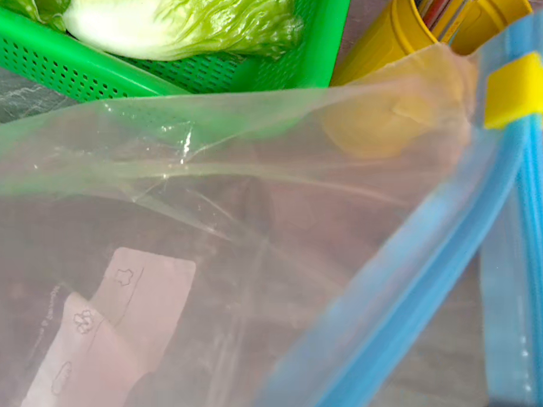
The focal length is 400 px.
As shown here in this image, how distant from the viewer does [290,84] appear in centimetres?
27.8

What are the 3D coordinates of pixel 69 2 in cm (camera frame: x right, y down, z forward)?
(-14.2, -13.6, 26.3)

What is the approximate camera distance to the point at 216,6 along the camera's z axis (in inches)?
11.11

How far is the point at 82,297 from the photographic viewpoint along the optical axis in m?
0.252

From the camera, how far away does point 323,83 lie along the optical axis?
27.0cm

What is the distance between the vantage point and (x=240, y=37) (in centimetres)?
29.1

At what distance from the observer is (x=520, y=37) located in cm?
11.4

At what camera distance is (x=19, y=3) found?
203mm

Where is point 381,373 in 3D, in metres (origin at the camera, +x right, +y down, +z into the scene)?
(0.018, 0.027, 0.074)

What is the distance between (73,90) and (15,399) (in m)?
0.209

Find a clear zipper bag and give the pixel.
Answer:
(80,247)

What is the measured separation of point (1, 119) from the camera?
0.886 feet
